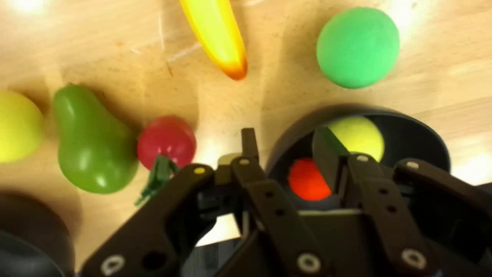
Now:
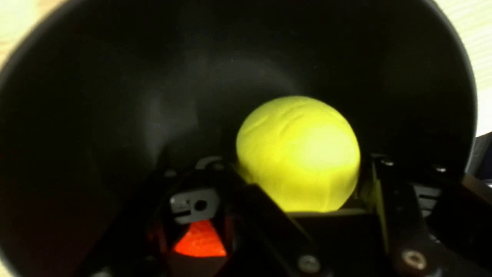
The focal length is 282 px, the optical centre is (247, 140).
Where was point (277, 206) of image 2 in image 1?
on the gripper
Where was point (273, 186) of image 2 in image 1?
hidden
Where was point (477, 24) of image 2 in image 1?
[477, 132]
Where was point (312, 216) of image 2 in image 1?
on the gripper
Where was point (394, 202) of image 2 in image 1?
on the gripper
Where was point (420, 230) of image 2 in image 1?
on the gripper
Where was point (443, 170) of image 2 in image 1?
on the gripper
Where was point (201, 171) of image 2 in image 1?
on the gripper
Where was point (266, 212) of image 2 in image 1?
on the gripper
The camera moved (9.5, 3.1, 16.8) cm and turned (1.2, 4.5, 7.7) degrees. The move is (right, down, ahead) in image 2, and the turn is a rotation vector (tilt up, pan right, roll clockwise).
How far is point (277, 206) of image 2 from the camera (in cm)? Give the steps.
In image 1: it moves with the camera, so can't triangulate
Estimated depth ≈ 8.9 cm
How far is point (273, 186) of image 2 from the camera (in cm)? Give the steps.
In image 1: hidden, so can't triangulate
Estimated depth ≈ 12.4 cm
